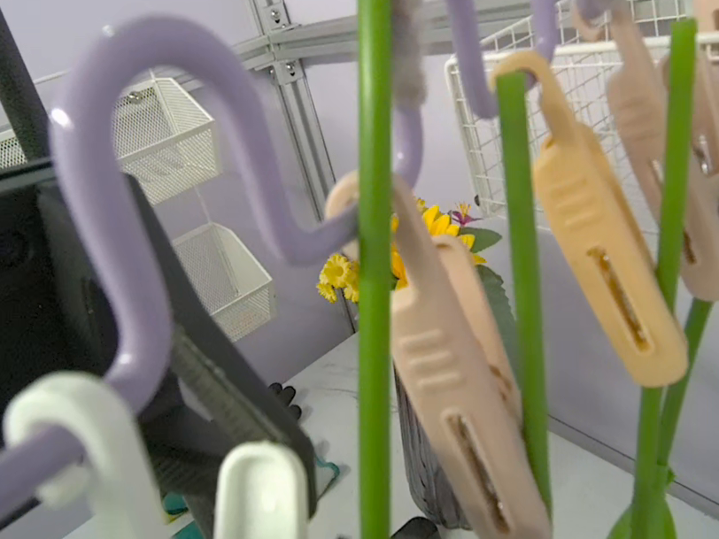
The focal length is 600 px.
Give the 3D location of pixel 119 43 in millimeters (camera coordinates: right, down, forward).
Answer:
(-23, -20, 57)

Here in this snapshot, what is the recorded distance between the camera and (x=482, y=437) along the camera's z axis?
0.10 metres

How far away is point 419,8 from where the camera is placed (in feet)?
0.27

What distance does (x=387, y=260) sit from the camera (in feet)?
0.26

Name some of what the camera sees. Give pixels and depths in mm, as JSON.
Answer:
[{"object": "green tulip stem", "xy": [374, 88], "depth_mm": 78}]

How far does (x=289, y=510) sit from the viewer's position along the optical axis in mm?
92

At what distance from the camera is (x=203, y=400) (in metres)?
0.10

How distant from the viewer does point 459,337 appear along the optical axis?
0.09 m

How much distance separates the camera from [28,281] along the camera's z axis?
0.420 feet

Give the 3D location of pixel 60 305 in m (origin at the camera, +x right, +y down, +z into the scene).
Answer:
(-0.066, 0.007, 0.134)

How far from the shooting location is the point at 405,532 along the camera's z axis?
523mm
